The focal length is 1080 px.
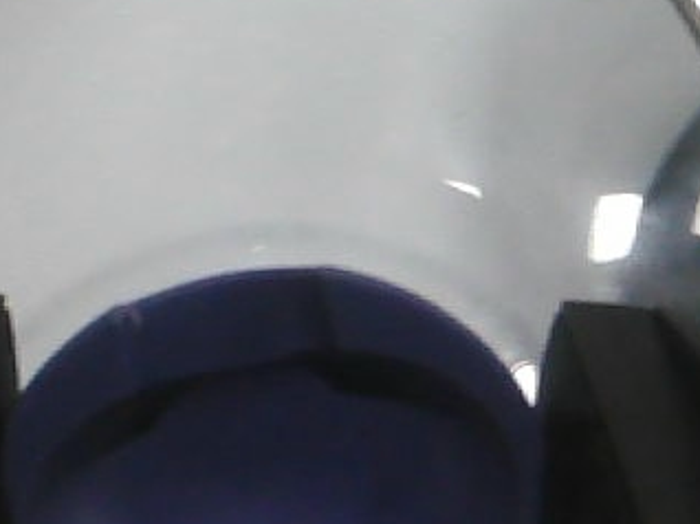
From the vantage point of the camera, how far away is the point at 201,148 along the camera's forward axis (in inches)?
11.06

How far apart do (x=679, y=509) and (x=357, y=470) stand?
0.028 metres

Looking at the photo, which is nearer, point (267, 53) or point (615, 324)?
point (615, 324)

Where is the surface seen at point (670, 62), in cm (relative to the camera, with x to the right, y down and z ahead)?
(8.6, -5.4, 29.2)

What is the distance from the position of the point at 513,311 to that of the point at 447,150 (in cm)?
4.7

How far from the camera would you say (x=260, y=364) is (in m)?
0.099

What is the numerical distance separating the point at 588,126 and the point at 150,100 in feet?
0.385

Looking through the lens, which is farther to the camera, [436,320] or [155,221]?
[155,221]

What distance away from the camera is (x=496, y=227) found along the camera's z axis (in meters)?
0.295

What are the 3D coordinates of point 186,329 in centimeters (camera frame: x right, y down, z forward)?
(-1.5, 0.6, 10.0)

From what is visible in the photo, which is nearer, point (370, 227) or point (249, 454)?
point (249, 454)

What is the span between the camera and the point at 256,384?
100 mm

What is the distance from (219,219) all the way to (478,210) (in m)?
0.070

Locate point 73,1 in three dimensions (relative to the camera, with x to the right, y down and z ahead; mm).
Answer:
(-72, -67, 271)

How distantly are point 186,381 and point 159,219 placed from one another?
0.619 ft

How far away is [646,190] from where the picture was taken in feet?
0.981

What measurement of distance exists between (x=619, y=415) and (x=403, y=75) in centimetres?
19.8

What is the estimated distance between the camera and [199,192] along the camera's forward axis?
0.928 ft

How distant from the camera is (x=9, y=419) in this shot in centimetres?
10.0

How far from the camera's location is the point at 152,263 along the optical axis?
28.4cm

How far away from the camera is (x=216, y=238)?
286 mm
